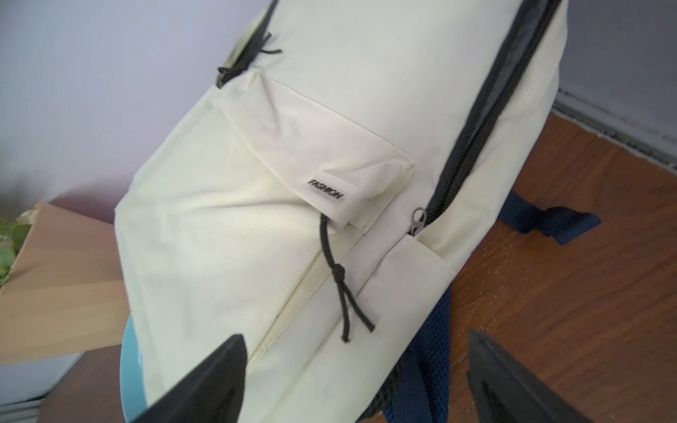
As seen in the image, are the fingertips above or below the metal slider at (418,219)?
below
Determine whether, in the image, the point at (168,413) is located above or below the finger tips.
below
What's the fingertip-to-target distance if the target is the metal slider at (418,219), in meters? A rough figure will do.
0.09
